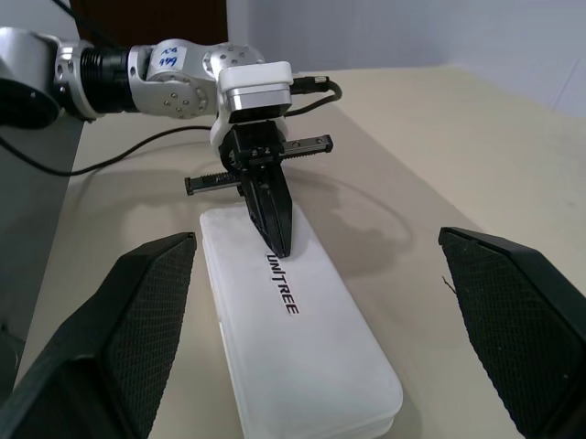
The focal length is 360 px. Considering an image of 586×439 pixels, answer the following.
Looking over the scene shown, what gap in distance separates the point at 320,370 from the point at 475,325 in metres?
0.133

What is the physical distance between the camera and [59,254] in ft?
0.995

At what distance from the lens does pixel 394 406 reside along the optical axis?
0.188 metres

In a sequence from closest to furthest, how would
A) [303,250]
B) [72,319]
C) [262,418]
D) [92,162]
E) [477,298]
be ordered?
[72,319], [477,298], [262,418], [303,250], [92,162]

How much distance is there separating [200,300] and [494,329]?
0.228m

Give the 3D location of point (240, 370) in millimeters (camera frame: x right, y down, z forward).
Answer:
(-27, 83, 198)

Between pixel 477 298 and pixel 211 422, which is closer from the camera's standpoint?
pixel 477 298

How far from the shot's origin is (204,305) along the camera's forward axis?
26.8cm

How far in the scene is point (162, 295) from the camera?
77 millimetres

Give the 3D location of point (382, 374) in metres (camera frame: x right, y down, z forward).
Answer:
(0.052, 0.086, 0.200)

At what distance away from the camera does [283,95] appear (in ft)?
0.792

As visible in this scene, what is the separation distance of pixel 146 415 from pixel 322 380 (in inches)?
5.72

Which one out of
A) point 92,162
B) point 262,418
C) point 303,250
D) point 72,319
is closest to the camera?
point 72,319

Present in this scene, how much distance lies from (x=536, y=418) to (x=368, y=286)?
0.219 m

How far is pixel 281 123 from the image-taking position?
0.934 feet

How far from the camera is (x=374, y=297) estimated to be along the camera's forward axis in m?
0.273

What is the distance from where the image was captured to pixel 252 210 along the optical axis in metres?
0.273

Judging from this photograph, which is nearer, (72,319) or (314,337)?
(72,319)

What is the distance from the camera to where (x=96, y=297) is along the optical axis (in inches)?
2.56

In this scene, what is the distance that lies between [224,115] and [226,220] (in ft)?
0.278

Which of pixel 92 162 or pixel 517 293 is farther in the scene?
pixel 92 162

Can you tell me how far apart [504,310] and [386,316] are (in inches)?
7.61

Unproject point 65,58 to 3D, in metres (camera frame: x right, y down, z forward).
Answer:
(-0.184, -0.134, 0.292)
